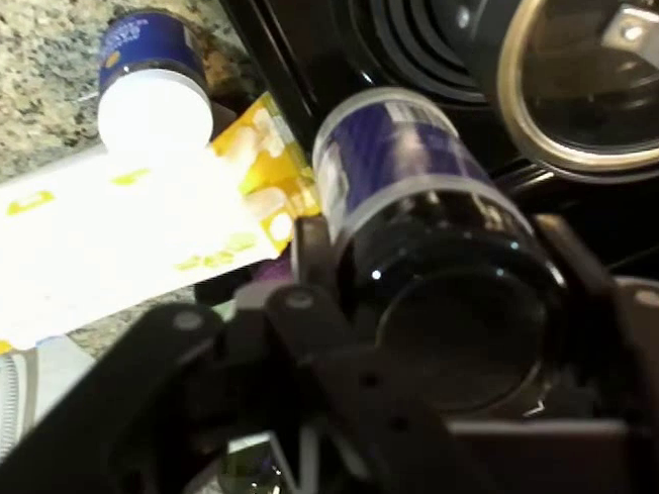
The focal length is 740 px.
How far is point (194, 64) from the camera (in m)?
0.447
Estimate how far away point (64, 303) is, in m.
0.568
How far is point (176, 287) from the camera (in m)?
0.574
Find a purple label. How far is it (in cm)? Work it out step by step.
Position in the image: (148, 40)
Edges: (100, 52), (194, 47)
Span in the image = √((194 - 100)² + (52 - 47)²) = 94 px
Actual span ≈ 5.7 cm
Depth = focal length × actual span / span in the image = 740 × 5.7 / 94 = 44.9 cm
